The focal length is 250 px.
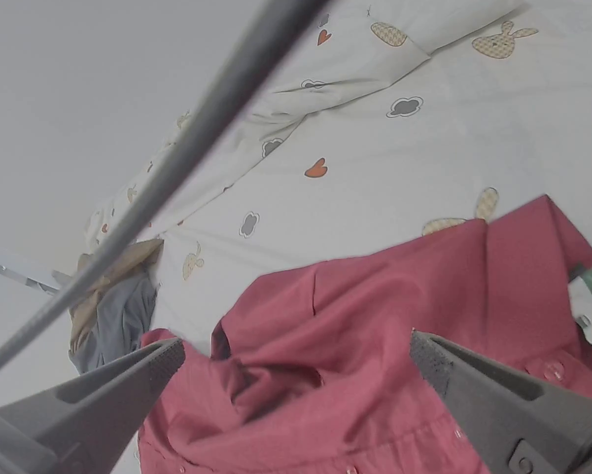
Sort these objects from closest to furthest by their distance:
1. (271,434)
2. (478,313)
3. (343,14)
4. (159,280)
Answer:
(478,313) → (271,434) → (343,14) → (159,280)

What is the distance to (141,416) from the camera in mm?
64

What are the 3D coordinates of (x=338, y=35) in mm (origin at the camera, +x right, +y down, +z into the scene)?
(68, -321, 335)

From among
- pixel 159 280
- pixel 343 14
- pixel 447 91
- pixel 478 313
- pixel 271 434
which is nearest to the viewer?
pixel 478 313

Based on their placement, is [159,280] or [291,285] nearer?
[291,285]

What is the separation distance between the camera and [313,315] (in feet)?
0.68

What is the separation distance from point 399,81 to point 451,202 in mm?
203

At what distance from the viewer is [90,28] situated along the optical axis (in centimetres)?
54.7

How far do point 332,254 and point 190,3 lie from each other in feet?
2.89

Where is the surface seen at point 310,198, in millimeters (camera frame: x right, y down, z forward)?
(18, -49, 327)

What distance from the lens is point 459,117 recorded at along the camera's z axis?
8.74 inches

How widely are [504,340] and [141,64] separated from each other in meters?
1.10

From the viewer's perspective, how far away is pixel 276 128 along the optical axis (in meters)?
0.42

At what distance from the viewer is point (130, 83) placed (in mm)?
733

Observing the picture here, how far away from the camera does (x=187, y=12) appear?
59.2 centimetres

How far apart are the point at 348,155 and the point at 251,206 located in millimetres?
185

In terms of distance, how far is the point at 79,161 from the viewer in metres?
0.94

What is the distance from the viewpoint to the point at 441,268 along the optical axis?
0.489 feet

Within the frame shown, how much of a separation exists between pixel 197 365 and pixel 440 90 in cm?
40.9

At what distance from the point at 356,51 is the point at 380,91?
0.07m

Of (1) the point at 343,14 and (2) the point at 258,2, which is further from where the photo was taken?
(2) the point at 258,2

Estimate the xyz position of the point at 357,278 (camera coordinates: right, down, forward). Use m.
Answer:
(0.046, 0.032, 0.188)

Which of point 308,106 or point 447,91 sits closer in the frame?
point 447,91
